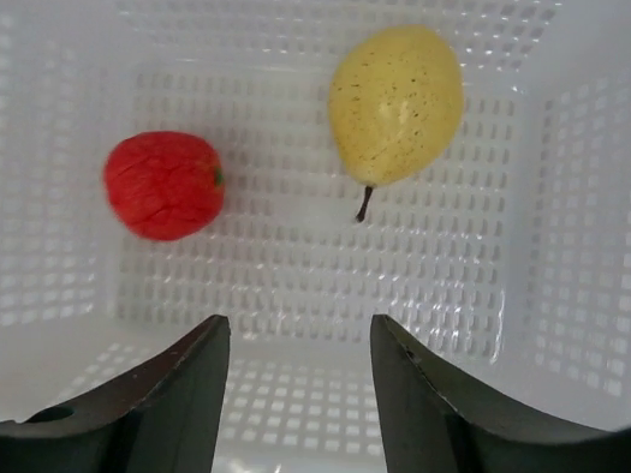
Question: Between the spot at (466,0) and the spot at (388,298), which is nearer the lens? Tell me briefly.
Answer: Going with the spot at (466,0).

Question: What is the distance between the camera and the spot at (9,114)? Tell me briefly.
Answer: 246 millimetres from the camera.

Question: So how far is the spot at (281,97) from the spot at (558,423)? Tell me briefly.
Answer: ~279 millimetres

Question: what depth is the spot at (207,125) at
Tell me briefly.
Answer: I'd estimate 317 millimetres.

